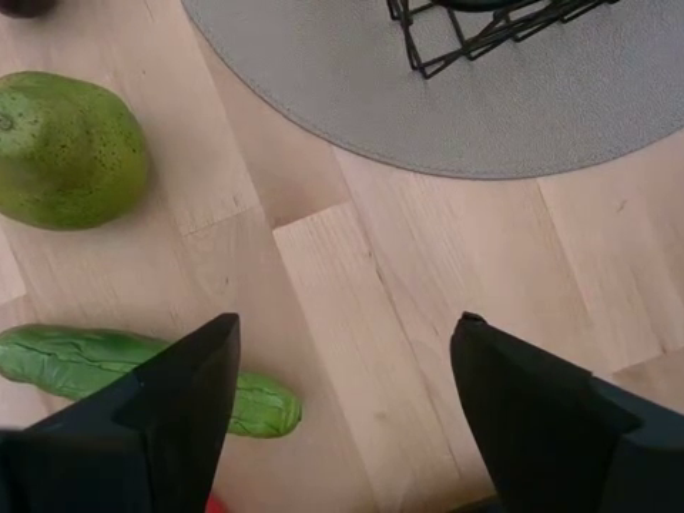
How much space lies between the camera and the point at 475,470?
259mm

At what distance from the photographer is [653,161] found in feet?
0.854

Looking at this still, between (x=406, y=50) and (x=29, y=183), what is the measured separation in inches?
7.64

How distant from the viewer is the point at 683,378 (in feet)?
0.862

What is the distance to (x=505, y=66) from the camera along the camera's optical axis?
0.837 ft

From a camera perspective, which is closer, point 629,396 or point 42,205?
point 629,396

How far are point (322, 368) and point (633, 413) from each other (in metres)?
0.198

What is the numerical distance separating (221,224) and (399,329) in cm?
11.3

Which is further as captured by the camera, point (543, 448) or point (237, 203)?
point (237, 203)

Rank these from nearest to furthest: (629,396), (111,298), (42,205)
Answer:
(629,396) < (42,205) < (111,298)

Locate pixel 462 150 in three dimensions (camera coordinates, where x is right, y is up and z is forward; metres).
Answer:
(0.064, 0.057, 0.255)

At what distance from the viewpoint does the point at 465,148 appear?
25.5 cm

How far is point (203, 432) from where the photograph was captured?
0.250 feet

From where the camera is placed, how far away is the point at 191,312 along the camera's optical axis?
0.820 ft

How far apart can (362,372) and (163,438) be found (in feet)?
0.663

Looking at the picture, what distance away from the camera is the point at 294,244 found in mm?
252

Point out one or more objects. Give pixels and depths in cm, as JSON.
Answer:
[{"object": "cucumber", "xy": [89, 362], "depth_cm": 20.5}]

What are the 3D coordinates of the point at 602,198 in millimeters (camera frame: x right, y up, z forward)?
(138, 31, 259)
